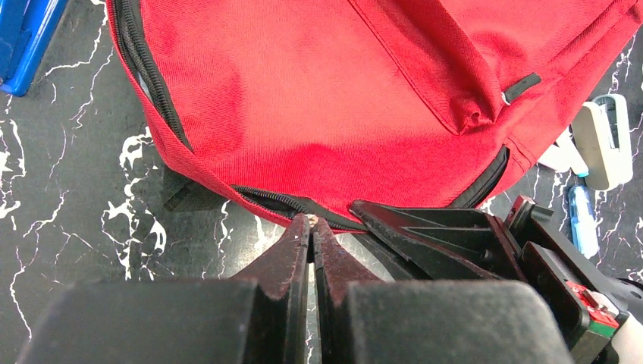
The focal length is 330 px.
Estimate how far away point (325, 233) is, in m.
0.12
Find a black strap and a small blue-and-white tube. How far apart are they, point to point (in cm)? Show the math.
Black strap: at (186, 196), depth ≈ 28.4 cm
Small blue-and-white tube: at (582, 220), depth ≈ 38.0 cm
Difference across the image ≈ 42.7 cm
Depth difference = 38.0 - 28.4 = 9.6 cm
Total distance = sqrt(difference across the image^2 + depth difference^2) = sqrt(42.7^2 + 9.6^2) = 43.8 cm
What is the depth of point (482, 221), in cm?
18.8
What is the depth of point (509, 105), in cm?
26.8
